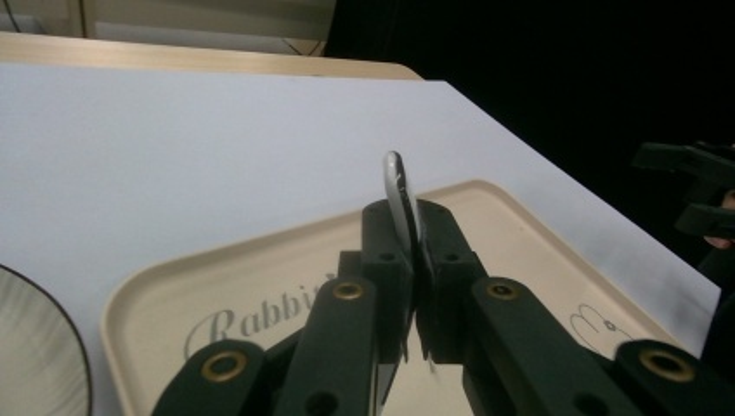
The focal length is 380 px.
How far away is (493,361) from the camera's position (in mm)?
61

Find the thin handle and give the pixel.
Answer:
[399,196]

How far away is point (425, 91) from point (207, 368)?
585 millimetres

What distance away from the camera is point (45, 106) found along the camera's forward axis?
0.897 ft

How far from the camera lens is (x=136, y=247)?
0.721ft

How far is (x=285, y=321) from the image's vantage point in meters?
0.22

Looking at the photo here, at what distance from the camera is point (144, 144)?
282 millimetres

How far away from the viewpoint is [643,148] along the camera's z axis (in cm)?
35.3

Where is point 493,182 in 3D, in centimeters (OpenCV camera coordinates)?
(14.9, -3.0, 44.8)

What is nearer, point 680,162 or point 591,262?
point 680,162

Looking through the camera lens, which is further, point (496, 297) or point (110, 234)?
point (110, 234)

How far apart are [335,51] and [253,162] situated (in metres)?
1.19

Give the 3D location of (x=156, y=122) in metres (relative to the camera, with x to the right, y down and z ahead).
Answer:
(-0.172, -0.070, 0.305)

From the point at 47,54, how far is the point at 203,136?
0.604ft

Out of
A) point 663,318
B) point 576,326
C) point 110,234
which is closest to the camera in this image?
point 110,234

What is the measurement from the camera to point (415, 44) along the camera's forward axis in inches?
54.08

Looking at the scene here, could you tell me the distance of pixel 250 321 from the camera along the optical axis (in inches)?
8.26

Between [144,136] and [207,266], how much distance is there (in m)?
0.14
